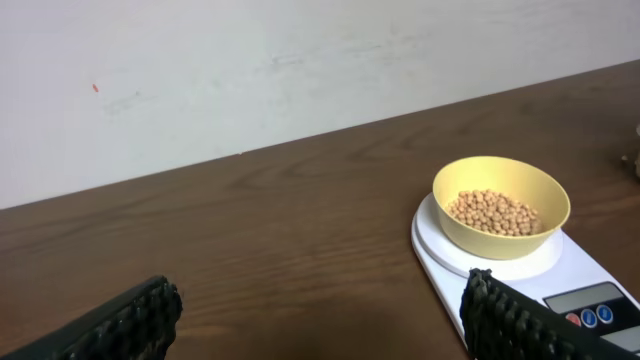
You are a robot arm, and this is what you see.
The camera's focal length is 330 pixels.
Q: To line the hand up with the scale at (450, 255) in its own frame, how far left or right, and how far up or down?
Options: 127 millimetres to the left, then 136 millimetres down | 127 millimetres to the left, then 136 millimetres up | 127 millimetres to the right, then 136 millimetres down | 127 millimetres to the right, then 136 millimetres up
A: 127 millimetres to the right, then 136 millimetres down
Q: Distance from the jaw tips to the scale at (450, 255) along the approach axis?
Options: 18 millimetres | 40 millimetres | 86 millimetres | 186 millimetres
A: 186 millimetres
